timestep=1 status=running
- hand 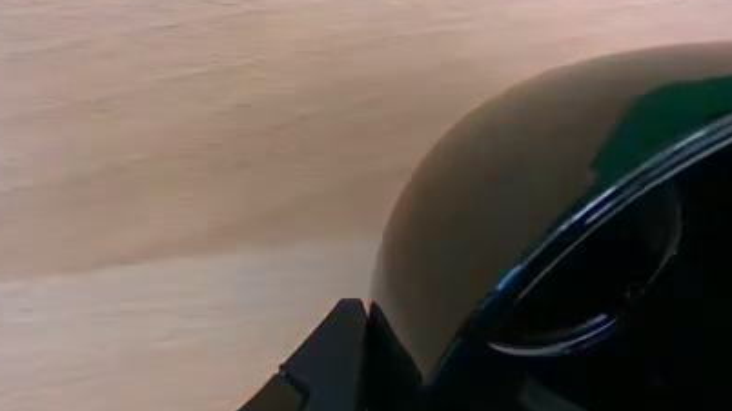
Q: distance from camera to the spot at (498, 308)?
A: About 6.8 cm.
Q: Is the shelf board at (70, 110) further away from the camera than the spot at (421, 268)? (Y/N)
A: Y.
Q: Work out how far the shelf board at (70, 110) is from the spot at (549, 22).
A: About 13.3 cm.
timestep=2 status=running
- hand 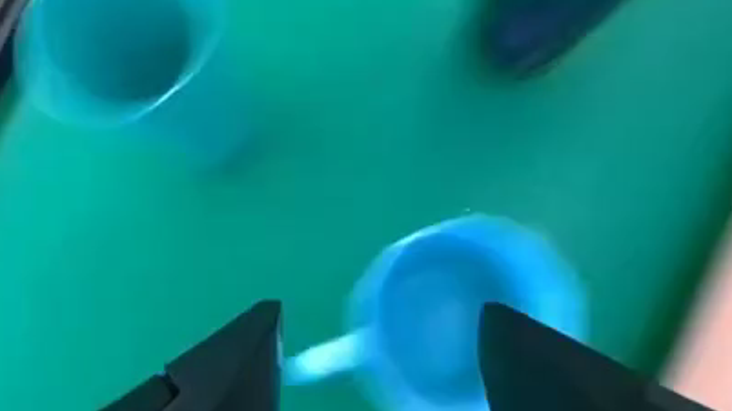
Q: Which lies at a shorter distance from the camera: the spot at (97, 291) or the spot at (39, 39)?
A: The spot at (39, 39).
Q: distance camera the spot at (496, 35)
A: About 32.2 cm.
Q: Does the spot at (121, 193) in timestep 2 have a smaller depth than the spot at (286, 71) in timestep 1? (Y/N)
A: N.
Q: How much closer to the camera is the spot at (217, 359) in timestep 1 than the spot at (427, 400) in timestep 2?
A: 7.4 cm.
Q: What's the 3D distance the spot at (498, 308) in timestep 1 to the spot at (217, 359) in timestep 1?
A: About 12.9 cm.
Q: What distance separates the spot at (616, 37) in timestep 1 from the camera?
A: About 17.7 cm.
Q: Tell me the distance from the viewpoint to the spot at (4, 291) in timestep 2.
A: About 34.5 cm.
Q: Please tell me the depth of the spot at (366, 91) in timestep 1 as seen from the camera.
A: About 16.5 cm.
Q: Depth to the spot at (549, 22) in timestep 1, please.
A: About 17.1 cm.
